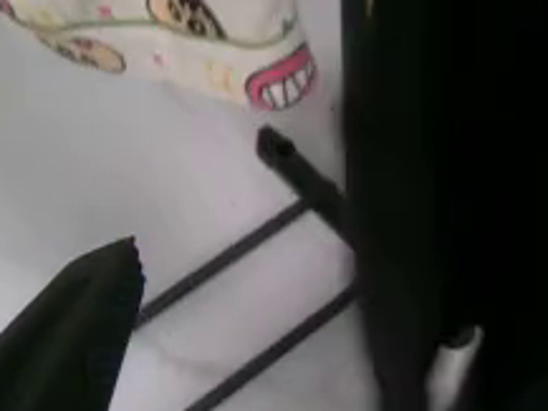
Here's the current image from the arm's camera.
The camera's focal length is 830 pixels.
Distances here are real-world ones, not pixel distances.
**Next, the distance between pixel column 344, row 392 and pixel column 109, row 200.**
Approximately 414 mm.

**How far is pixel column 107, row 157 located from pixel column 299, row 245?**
Approximately 304 mm.

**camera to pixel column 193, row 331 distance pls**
Approximately 995 mm.

